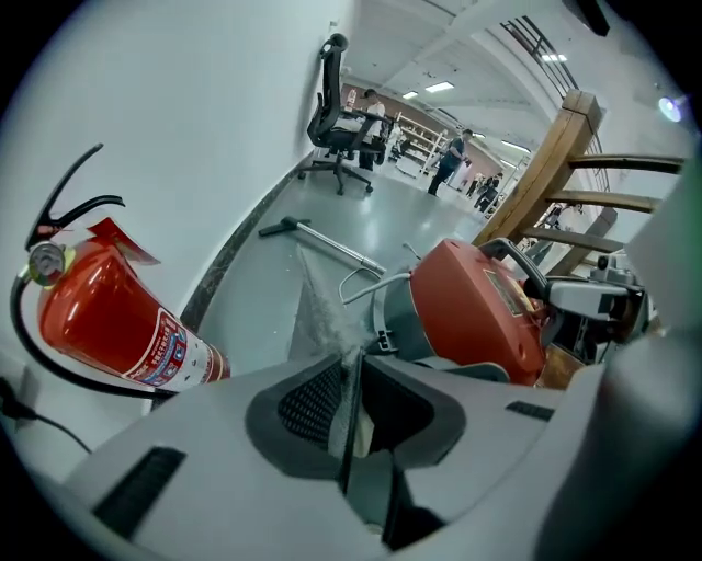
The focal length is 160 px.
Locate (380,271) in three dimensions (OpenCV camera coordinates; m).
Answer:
(0.123, -0.023, 0.683)

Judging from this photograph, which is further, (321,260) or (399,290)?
(321,260)

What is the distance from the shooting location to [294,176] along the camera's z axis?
124.7 centimetres

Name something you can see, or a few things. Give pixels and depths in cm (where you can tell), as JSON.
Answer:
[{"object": "thin grey mesh-like sheet", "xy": [318, 313]}, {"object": "metal wand", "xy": [330, 242], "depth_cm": 69.7}]

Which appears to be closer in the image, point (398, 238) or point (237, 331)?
point (237, 331)

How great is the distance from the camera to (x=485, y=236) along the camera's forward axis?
30.60 inches

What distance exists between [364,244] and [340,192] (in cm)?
62.8

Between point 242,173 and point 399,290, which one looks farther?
point 242,173

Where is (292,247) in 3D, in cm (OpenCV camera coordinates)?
(-25.6, -13.0, 69.6)

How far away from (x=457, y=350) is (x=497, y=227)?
97.0 cm

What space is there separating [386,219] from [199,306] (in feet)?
3.946

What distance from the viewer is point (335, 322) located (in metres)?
0.114

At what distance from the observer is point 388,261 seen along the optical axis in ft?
2.798

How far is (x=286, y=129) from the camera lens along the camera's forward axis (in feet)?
2.449

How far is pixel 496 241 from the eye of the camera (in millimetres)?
168

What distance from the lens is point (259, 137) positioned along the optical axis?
0.500 metres

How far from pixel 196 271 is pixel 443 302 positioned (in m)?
0.570

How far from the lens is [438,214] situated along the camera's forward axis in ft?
6.008
